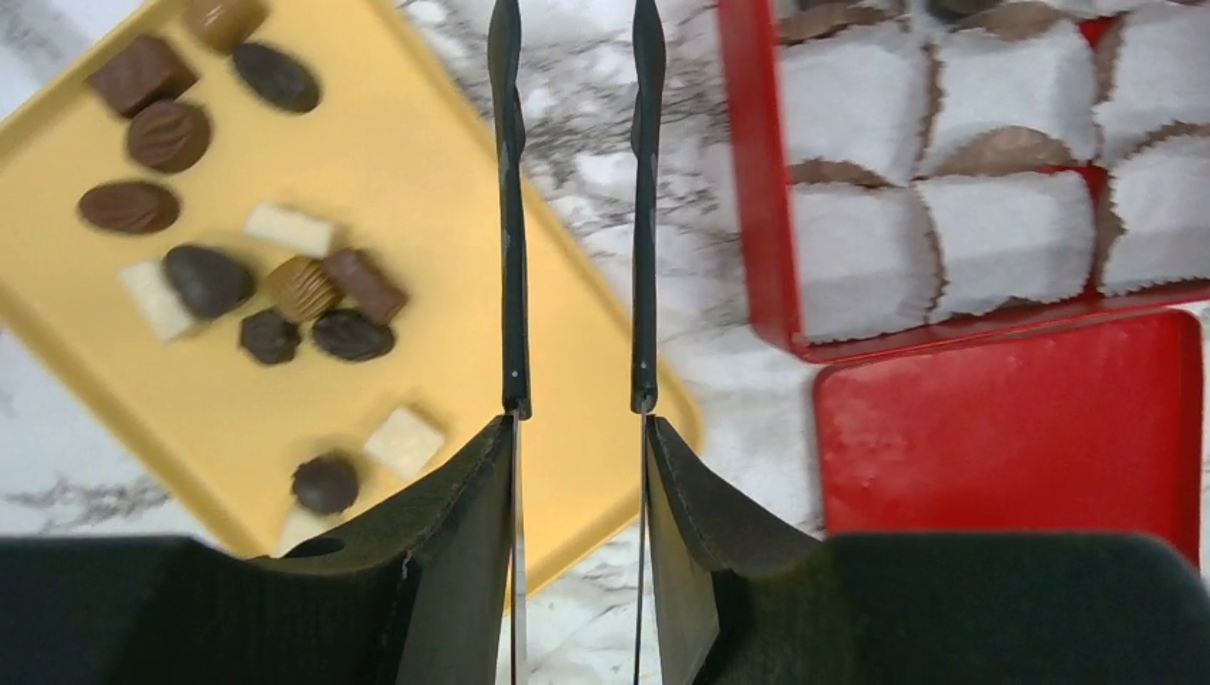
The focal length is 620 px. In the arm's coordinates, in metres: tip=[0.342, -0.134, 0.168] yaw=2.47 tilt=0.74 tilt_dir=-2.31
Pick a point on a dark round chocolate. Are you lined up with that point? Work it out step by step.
Dark round chocolate: at (326, 485)
Where the gripper would land, going straight down: (570, 348)
Offset right in the picture ≈ -0.112 m
Offset up in the picture ≈ -0.061 m
Picture right, in the arm's axes = (cos(yaw), sin(yaw)) = (cos(2.47), sin(2.47)) = (-0.783, 0.622)
Picture up, in the arm's axes = (-sin(yaw), cos(yaw)) = (-0.622, -0.783)
Move = offset right × picture right + offset up × picture up = -0.112 × (-0.783, 0.622) + (-0.061) × (-0.622, -0.783) = (0.126, -0.022) m
Target = tip + move = (0.342, -0.134) + (0.126, -0.022) = (0.468, -0.156) m
Length of the move = √(0.126² + (-0.022)²) = 0.128 m
Lined up (within 0.02 m)? 0.128 ≥ 0.02, so no
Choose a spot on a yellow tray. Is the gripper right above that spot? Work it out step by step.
Yellow tray: at (380, 163)
Where the gripper would land, going straight down: (570, 348)
Offset right in the picture ≈ -0.086 m
Offset up in the picture ≈ 0.085 m
Picture right, in the arm's axes = (cos(yaw), sin(yaw)) = (cos(2.47), sin(2.47)) = (-0.783, 0.622)
Picture up, in the arm's axes = (-sin(yaw), cos(yaw)) = (-0.622, -0.783)
Move = offset right × picture right + offset up × picture up = -0.086 × (-0.783, 0.622) + 0.085 × (-0.622, -0.783) = (0.014, -0.120) m
Target = tip + move = (0.342, -0.134) + (0.014, -0.120) = (0.356, -0.254) m
Length of the move = √(0.014² + (-0.120)²) = 0.121 m
Lined up (within 0.02 m)? 0.121 ≥ 0.02, so no
